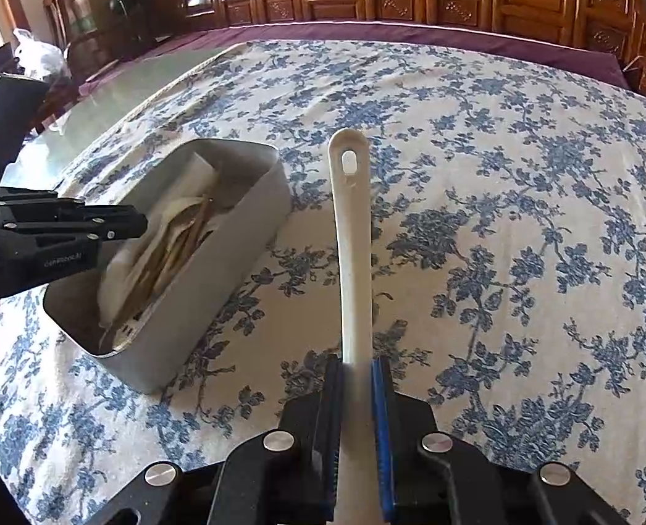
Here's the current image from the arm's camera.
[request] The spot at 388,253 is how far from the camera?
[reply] approximately 10.8 inches
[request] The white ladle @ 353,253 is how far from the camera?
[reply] approximately 5.4 inches
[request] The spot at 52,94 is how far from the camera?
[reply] approximately 53.6 inches
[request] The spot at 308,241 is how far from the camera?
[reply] approximately 11.6 inches
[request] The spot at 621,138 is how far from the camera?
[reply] approximately 13.3 inches
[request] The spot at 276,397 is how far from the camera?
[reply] approximately 8.5 inches
